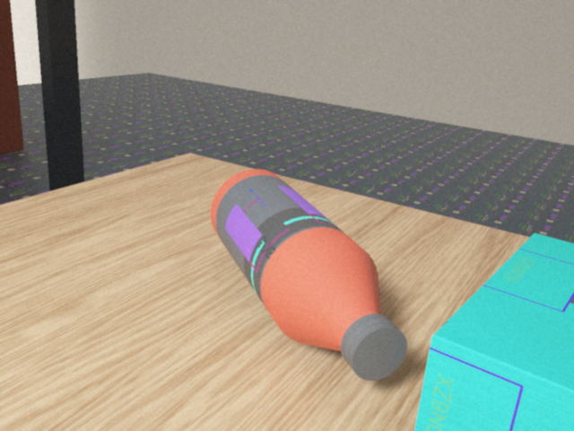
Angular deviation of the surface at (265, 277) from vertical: 13°
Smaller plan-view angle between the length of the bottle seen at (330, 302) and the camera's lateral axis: 69°
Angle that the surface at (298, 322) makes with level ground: 79°
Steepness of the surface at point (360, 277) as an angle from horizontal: 33°
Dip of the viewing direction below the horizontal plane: 21°
